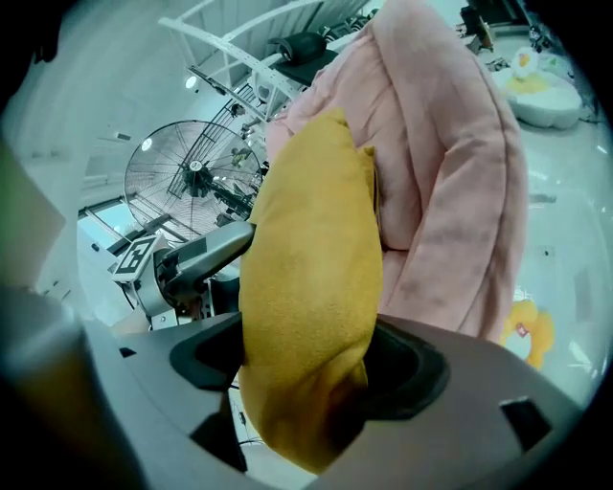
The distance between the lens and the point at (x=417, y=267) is 16 centimeters.
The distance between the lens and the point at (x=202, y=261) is 10 centimeters.
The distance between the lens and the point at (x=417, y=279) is 15 centimeters.
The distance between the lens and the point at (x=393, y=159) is 26 centimeters.
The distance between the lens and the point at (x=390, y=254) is 33 centimeters.
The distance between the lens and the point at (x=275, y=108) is 87 centimeters.
